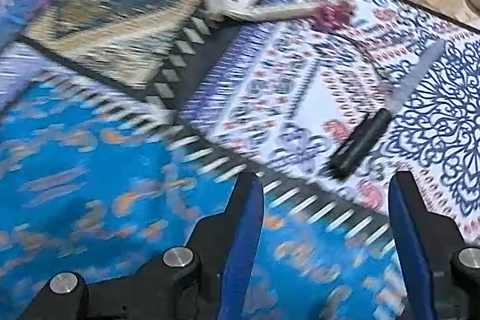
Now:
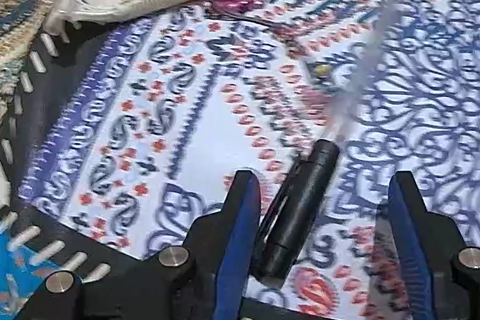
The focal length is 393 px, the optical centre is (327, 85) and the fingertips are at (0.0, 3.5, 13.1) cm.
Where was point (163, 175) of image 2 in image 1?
[284, 117]
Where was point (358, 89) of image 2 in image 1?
[404, 87]
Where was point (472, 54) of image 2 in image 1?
[475, 78]
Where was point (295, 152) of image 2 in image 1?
[365, 115]
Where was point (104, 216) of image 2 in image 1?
[242, 137]
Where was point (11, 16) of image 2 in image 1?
[155, 0]
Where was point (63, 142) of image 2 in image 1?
[211, 89]
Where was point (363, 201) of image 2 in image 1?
[402, 148]
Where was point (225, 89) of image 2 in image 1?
[324, 74]
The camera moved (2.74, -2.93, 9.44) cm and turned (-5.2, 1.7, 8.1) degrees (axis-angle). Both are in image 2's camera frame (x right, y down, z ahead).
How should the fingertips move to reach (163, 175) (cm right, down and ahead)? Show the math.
Match in image 1: (284, 117)
Lens distortion: too large to triangulate
Estimated depth ≈ 12.4 cm
Right of the camera ≈ -5.6 cm
Down from the camera ≈ 3.1 cm
Offset = (right, down, depth) - fingertips = (-5.6, 3.1, 12.4) - (0.0, 3.5, 13.1) = (-5.6, -0.4, -0.7) cm
Is that point where the fingertips would close? no
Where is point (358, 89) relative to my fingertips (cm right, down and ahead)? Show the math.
Match in image 1: (404, 87)
Lens distortion: small
Without the rotation = (404, 87) rotated by (5.2, -1.7, -8.1) degrees = (389, 41)
Shift in y = 41 - 89 = -48 px
Pixels from centre = 41 - 85 = -44 px
Depth = (focal length * move down - pixels from centre * move ahead) / shift = (393 * (-2.93) - (-44) * 9.44) / (-48) = (-1151.49 - (-415.36)) / (-48) = -736.13 / (-48) = 15.3 cm
Right of the camera = (x - centre x) * depth / focal length = (358 - 327) * 15.3 / 393 = 1.2 cm
Down from the camera = (y - centre y) * depth / focal length = (89 - 85) * 15.3 / 393 = 0.2 cm
Offset = (right, down, depth) - fingertips = (1.2, 0.2, 15.3) - (0.0, 3.5, 13.1) = (1.2, -3.3, 2.2) cm
Is that point where the fingertips would close? no
